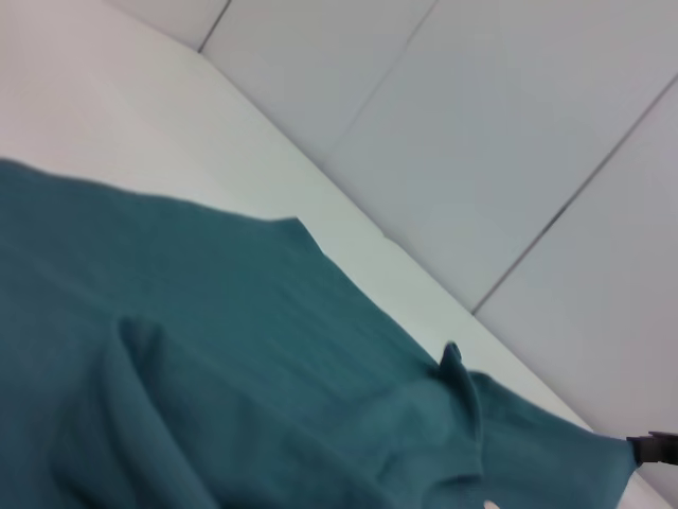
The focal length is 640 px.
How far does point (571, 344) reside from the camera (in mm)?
935

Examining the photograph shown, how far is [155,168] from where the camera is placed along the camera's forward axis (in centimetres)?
62.8

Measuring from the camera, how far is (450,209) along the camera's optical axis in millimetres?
1045

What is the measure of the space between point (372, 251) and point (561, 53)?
16.35 inches

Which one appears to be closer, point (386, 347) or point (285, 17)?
point (386, 347)

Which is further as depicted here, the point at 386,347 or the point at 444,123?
the point at 444,123

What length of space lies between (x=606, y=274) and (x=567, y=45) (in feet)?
1.136

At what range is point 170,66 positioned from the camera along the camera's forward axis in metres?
1.062

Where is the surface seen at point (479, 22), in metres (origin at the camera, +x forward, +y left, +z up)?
(1.045, -0.236, 0.380)

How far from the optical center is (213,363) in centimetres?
39.9

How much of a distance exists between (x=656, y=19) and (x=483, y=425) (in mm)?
664

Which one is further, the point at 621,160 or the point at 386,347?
the point at 621,160

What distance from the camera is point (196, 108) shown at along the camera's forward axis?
94.1 centimetres

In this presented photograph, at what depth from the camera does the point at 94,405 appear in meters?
0.303

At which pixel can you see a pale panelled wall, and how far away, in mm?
[477, 127], 1033 mm

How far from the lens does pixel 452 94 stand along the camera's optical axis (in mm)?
1059

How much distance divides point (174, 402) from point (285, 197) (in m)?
0.534

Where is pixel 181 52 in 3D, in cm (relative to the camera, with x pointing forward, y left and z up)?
(121.9, 28.2, 38.7)
